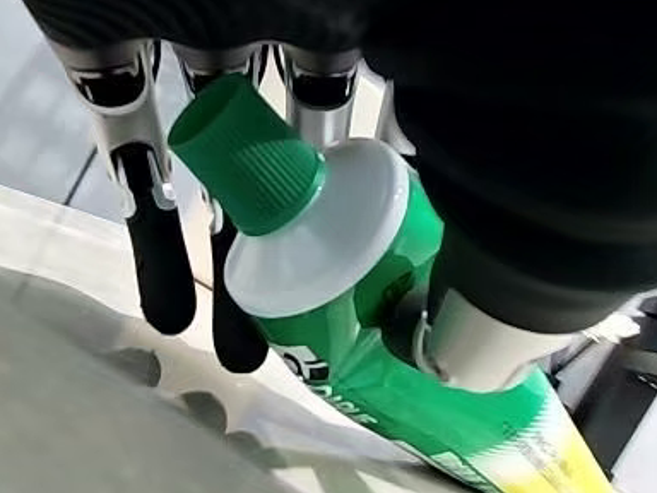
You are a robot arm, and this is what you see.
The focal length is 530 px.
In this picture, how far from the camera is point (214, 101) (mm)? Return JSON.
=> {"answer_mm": 104}
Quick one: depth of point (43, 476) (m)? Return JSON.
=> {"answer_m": 0.087}
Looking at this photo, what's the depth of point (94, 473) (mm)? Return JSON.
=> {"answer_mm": 95}
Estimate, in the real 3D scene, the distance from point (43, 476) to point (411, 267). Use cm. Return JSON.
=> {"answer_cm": 8.6}
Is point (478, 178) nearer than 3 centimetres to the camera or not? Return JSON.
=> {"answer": false}
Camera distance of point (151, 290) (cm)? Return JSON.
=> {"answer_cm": 15.0}
